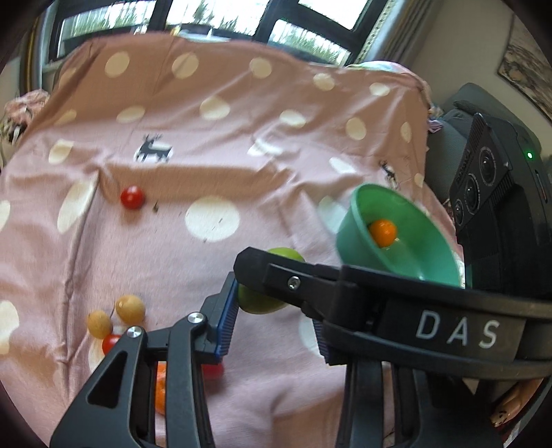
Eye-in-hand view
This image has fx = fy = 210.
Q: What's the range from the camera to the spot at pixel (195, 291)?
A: 18.3 centimetres
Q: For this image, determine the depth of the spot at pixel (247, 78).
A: 43.5 centimetres
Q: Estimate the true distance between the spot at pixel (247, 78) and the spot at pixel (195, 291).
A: 50.1 centimetres
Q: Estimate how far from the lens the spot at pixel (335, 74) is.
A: 52.0 centimetres
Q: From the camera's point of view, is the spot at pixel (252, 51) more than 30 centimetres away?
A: yes
